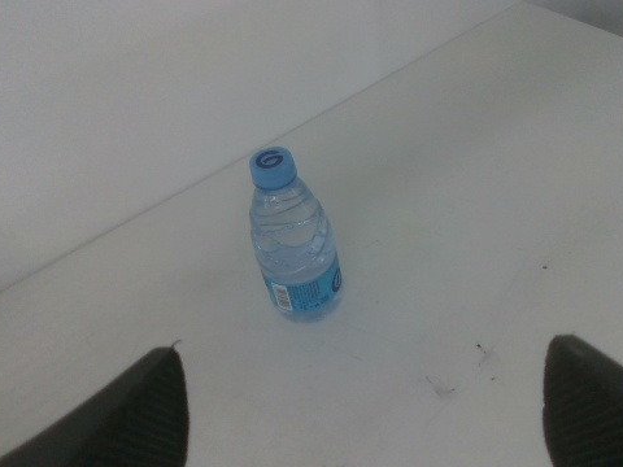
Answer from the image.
| camera range to pixel x=61, y=167 | 578 mm |
| range to pixel x=192, y=227 | 626 mm |
| Euclidean pixel x=192, y=227–pixel x=423, y=409 | 313 mm |
| pixel x=74, y=239 z distance from camera | 630 mm |
